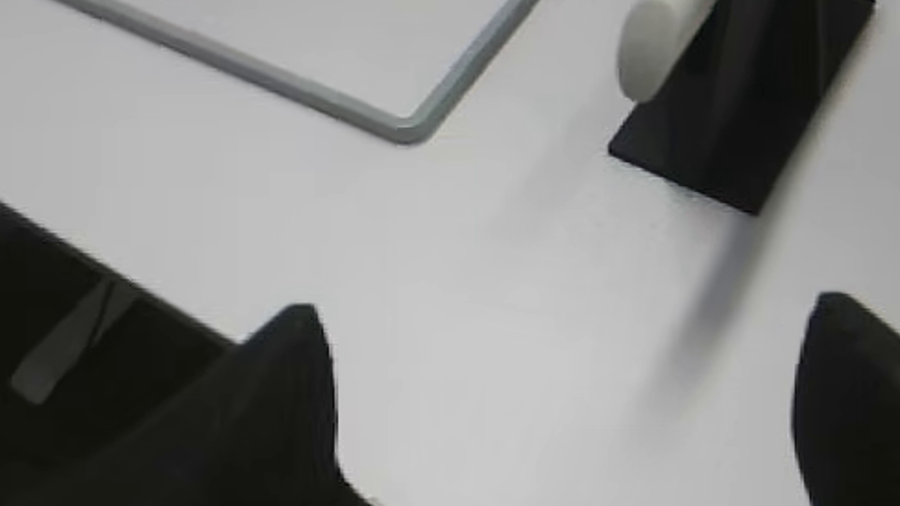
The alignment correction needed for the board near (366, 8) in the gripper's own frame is 10.8 cm to the left and 5.0 cm down.
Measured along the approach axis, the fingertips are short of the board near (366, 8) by 41.5 cm.
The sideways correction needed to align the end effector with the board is 10.8 cm to the left.
